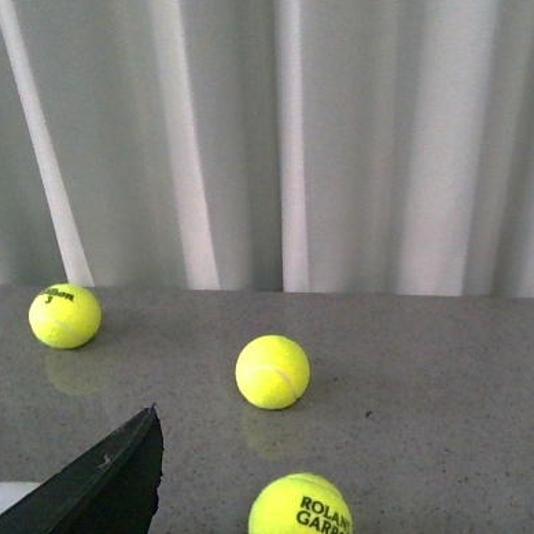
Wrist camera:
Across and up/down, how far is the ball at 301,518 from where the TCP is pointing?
3.0 centimeters left and 20.9 centimeters down in the tool frame.
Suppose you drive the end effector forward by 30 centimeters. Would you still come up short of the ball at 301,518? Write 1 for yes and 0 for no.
0
